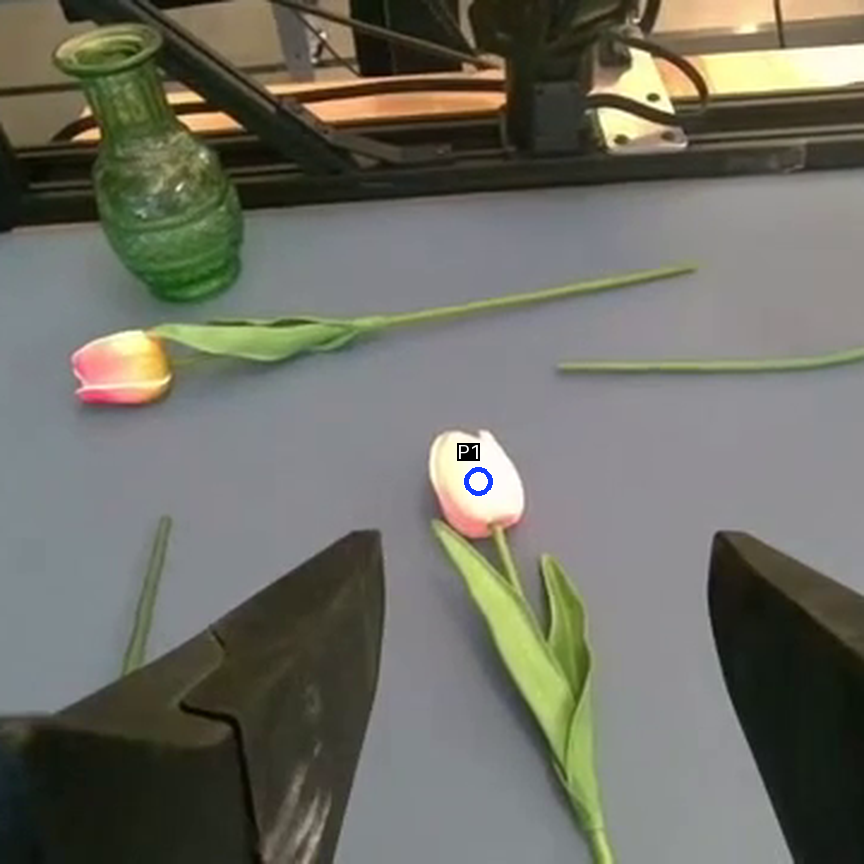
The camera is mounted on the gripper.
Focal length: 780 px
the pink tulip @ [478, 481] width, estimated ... 35mm
